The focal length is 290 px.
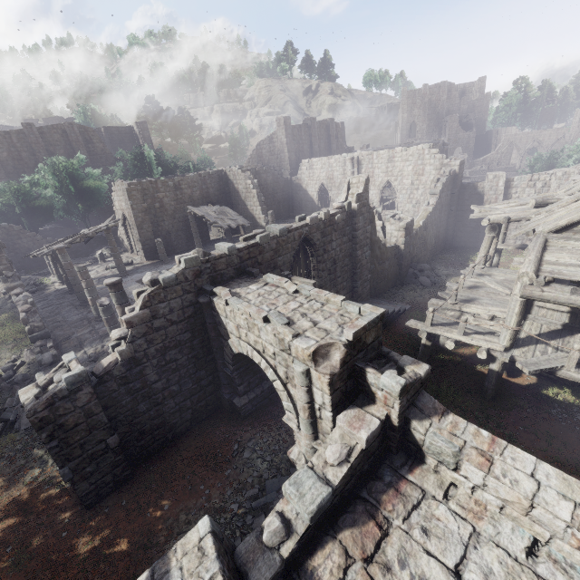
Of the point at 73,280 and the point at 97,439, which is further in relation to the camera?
the point at 73,280

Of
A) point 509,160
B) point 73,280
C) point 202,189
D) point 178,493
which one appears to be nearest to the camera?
point 178,493

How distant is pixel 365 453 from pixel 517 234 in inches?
382

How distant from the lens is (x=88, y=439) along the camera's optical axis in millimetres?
7812

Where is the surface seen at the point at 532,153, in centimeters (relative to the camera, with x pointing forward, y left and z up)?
(7056, -5899, 3319)

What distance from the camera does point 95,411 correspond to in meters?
7.80

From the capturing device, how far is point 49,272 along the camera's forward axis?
26781 mm

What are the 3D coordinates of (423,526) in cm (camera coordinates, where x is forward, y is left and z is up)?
(540, -249, -440)

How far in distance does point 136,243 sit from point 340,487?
27444mm

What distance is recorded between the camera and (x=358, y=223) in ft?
49.7

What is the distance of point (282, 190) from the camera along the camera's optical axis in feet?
122

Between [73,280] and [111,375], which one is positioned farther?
[73,280]

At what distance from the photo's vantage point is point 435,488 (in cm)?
597

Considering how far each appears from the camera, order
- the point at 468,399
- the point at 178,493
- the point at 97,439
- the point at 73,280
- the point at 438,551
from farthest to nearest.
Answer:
the point at 73,280 → the point at 468,399 → the point at 178,493 → the point at 97,439 → the point at 438,551

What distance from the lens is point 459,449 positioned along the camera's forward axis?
5754 mm

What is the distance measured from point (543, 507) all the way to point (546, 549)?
0.84 meters

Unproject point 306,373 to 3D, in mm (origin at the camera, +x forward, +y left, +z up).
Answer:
(6473, -374, -1871)

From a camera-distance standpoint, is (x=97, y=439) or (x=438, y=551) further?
(x=97, y=439)

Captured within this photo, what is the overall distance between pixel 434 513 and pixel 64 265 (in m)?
21.3

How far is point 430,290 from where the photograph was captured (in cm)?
1931

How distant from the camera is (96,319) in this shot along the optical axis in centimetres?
1644

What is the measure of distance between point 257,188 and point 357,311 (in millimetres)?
24397

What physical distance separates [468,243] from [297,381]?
26.8m
